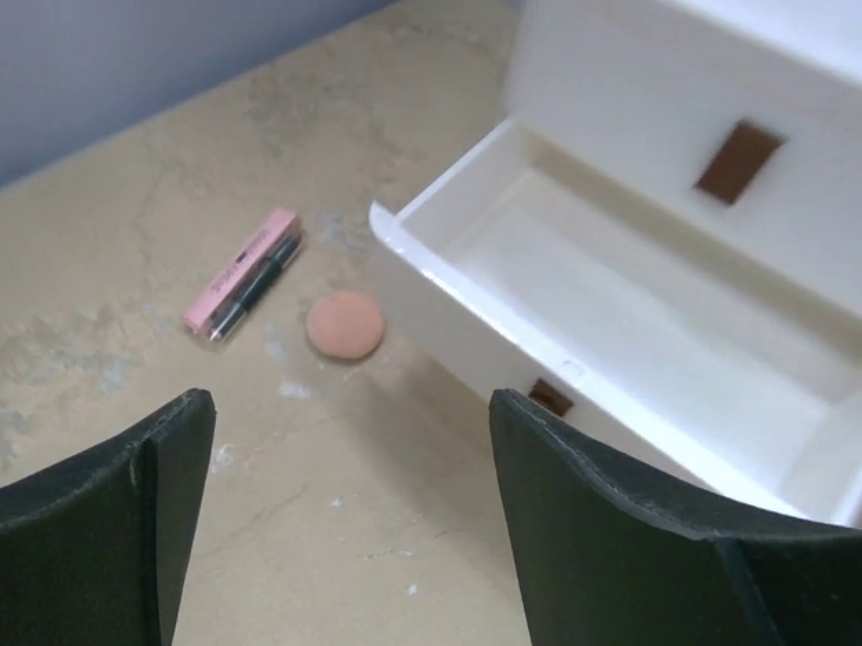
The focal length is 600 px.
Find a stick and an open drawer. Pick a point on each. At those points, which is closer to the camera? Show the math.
Stick: pixel (242, 272), depth: about 46.6 cm
Open drawer: pixel (616, 303), depth: about 35.9 cm
Depths: 35.9 < 46.6
Answer: open drawer
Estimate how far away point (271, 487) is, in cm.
39.9
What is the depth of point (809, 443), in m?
0.31
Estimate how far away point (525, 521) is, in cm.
12.0
